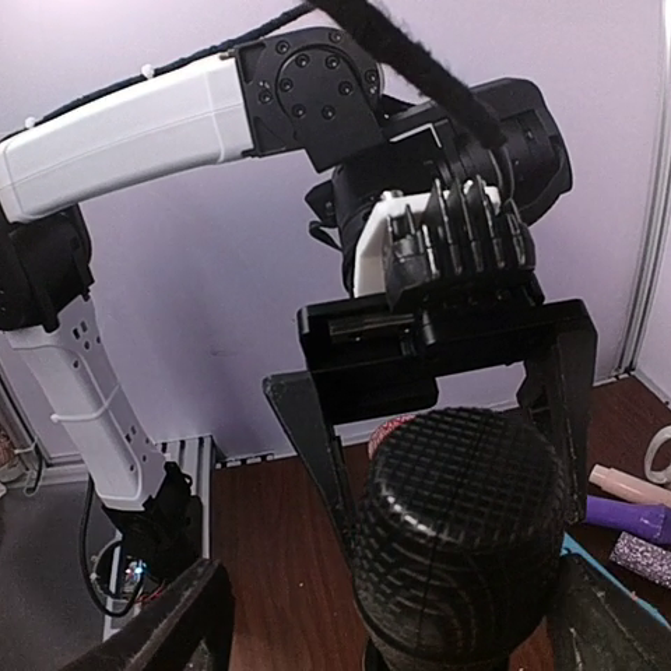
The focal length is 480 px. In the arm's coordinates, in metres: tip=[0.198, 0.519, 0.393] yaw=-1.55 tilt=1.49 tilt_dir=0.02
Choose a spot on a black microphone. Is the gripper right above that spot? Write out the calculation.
Black microphone: at (460, 527)
Where the gripper would land: (389, 586)
Offset right in the image ≈ 0.013 m
Offset up in the image ≈ -0.005 m, after correcting for the viewing angle (in raw pixels, the point is above the landing spot)
Image right, in the arm's axes = (cos(yaw), sin(yaw)) = (cos(-1.55), sin(-1.55)) = (0.021, -1.000)
Image up, in the arm's axes = (-sin(yaw), cos(yaw)) = (1.000, 0.021)
Move = offset right · image right + offset up · image up = 0.013 · (0.021, -1.000) + (-0.005) · (1.000, 0.021) = (-0.005, -0.013) m
Goal = tip + move = (0.198, 0.519) + (-0.005, -0.013) = (0.193, 0.506) m
Length of the move = √((-0.005)² + (-0.013)²) = 0.014 m
Lined up (within 0.02 m)? 0.014 < 0.02, so yes
